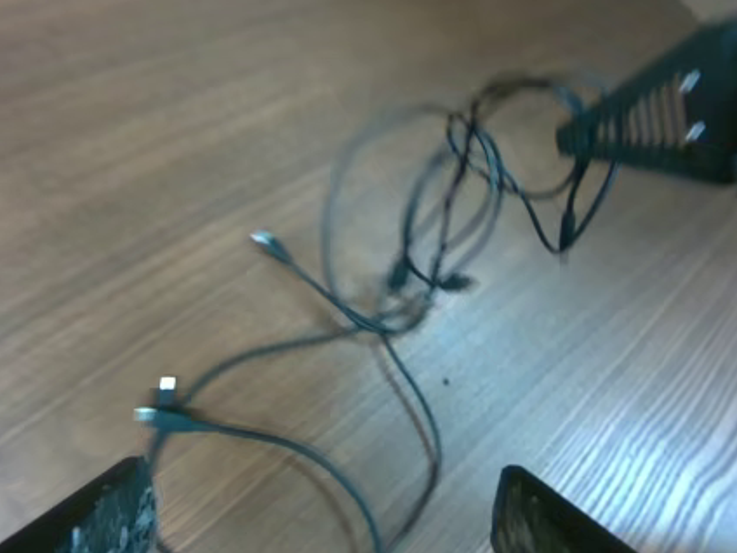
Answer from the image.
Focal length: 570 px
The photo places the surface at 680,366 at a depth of 52 centimeters.
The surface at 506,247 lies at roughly 49 centimeters from the camera.
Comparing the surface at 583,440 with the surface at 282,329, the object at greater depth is the surface at 583,440.
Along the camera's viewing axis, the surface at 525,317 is 47 centimeters out.
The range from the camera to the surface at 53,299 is 32 centimeters.
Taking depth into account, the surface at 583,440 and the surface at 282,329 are 25 centimeters apart.
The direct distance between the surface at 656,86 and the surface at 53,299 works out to 33 centimeters.
